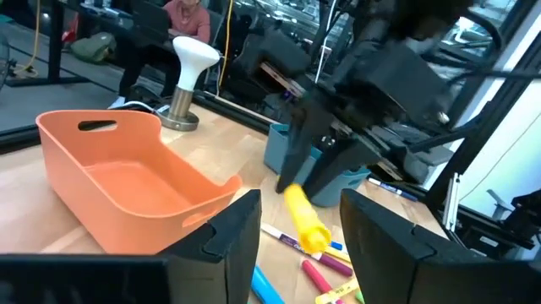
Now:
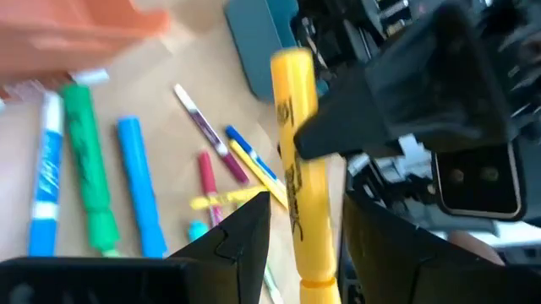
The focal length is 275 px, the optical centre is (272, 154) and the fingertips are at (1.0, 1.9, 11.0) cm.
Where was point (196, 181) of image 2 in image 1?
[311, 286]
